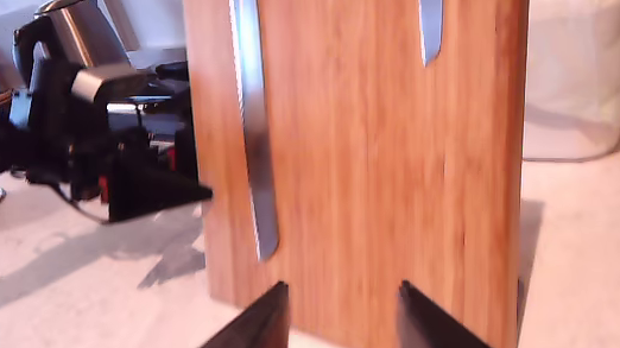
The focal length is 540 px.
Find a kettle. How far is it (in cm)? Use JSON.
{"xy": [74, 33], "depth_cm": 101.1}
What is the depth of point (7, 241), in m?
0.736
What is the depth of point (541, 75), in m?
0.503
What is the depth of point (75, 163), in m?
0.472
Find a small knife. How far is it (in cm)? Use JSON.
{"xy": [430, 13], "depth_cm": 30.6}
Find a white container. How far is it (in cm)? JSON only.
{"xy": [594, 27], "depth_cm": 46.5}
